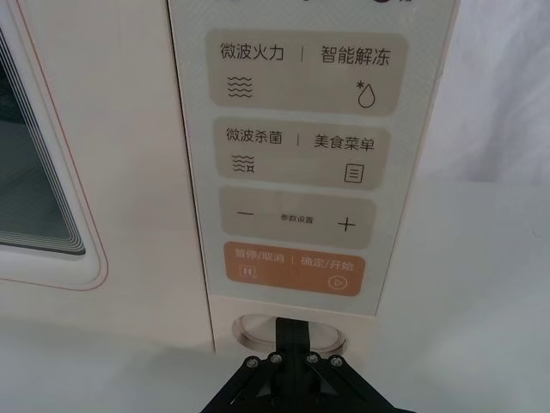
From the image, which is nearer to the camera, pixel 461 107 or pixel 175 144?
pixel 175 144

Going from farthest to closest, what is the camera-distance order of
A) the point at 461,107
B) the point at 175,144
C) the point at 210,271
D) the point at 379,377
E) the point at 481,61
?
1. the point at 461,107
2. the point at 481,61
3. the point at 379,377
4. the point at 210,271
5. the point at 175,144

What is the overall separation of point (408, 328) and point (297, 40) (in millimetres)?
197

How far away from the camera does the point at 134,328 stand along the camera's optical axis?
192 mm

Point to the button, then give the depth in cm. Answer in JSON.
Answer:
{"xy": [324, 335], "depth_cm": 16.3}

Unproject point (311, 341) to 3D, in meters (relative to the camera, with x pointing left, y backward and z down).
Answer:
(-0.019, -0.172, 0.067)

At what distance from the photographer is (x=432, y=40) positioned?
90mm

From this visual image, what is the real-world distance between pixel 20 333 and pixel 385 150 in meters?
0.243

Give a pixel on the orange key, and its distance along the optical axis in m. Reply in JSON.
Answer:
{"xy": [292, 269], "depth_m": 0.142}

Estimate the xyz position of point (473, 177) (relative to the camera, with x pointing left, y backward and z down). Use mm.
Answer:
(-275, -465, -43)

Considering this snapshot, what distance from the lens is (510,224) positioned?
319mm

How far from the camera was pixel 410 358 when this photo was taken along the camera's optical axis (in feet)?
0.669

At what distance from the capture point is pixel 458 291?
0.818 ft

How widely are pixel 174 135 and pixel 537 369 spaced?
0.240m

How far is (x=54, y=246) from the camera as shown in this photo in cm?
17.0

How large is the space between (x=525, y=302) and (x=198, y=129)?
260 mm

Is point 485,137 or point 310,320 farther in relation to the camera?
point 485,137

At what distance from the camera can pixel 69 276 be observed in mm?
175

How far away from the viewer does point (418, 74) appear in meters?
0.095
